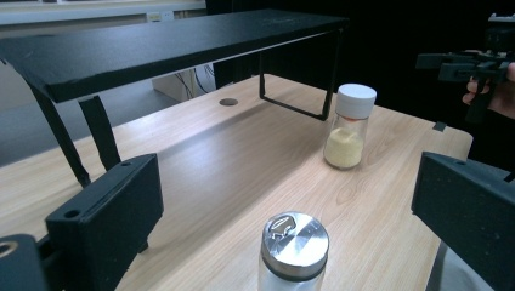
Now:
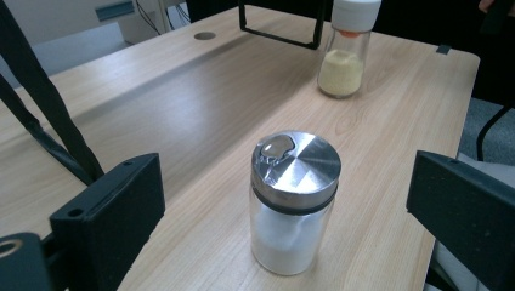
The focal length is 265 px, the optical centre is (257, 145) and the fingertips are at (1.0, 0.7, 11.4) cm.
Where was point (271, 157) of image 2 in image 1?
[277, 234]
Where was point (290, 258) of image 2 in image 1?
out of view
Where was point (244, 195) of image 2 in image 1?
[254, 255]
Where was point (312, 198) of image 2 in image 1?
[306, 269]
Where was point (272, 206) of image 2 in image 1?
[275, 273]
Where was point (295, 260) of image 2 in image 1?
out of view
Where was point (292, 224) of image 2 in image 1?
[290, 288]
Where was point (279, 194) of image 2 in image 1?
[281, 265]
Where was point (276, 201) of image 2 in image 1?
[278, 269]
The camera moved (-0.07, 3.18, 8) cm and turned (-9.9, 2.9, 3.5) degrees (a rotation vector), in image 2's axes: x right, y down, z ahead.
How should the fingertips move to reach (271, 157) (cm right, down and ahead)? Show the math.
Same point in image 1: (277, 234)
Lens distortion: small
With the camera's turn undone = (277, 234) rotated by (9.9, -2.9, -3.5) degrees = (267, 184)
Disparity in y = 184 - 157 = 27 px
Pixels from centre = 184 - 145 = 39 px
Depth = (focal length * move down - pixels from centre * move ahead) / disparity = (265 * 3.18 - 39 * 8) / 27 = (842.7 - 312) / 27 = 530.7 / 27 = 19.7 cm
Right of the camera = (x - centre x) * depth / focal length = (271 - 257) * 19.7 / 265 = 1.0 cm
Down from the camera = (y - centre y) * depth / focal length = (157 - 145) * 19.7 / 265 = 0.9 cm
Offset = (right, down, depth) - fingertips = (1.0, 0.9, 19.7) - (1.0, 0.7, 11.4) = (0.0, 0.2, 8.3) cm
Between the fingers? no
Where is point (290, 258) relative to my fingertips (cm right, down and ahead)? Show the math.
Same point in image 1: out of view, so can't triangulate
Estimated depth: about 24.2 cm
Right of the camera = (x - centre x) * depth / focal length = (290 - 257) * 24.2 / 265 = 3.0 cm
Down from the camera = (y - centre y) * depth / focal length = (258 - 145) * 24.2 / 265 = 10.3 cm
Offset = (right, down, depth) - fingertips = (3.0, 10.3, 24.2) - (1.0, 0.7, 11.4) = (2.0, 9.6, 12.8) cm
Between the fingers? no
